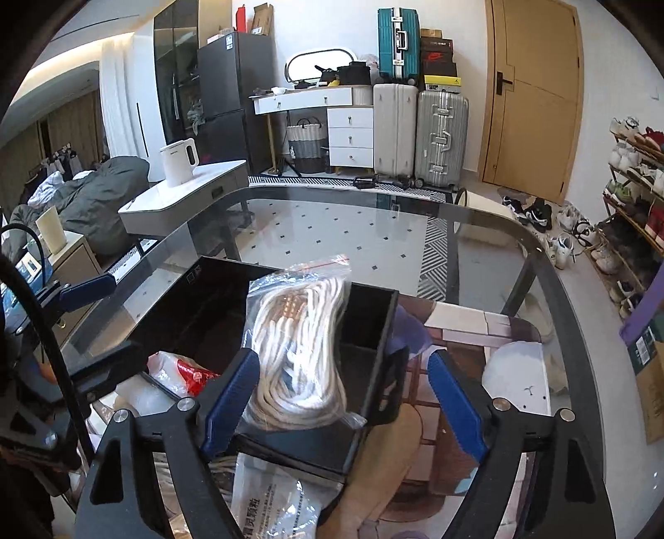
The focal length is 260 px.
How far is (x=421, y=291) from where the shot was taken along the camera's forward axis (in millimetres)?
293

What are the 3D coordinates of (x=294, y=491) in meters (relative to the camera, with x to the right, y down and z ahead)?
(-0.031, 0.127, 0.119)

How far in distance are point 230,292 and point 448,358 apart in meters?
0.20

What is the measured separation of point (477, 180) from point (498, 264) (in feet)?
6.65

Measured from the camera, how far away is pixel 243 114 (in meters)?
1.64

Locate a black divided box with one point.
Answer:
(375, 336)

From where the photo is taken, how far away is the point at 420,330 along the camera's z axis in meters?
0.23

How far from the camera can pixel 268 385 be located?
0.361ft

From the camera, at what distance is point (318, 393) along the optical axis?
0.339ft

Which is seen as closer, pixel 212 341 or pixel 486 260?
pixel 212 341

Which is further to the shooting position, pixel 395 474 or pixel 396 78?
pixel 396 78

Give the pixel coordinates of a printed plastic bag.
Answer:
(269,506)

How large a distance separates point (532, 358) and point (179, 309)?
33.5cm

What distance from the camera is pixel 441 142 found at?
140.0cm

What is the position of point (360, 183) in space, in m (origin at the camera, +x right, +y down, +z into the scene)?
(0.113, -0.736, 1.691)

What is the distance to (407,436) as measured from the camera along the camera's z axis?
160mm

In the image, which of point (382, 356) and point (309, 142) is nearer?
point (382, 356)

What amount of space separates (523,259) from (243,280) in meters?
0.40

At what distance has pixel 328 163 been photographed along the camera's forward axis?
6.187ft
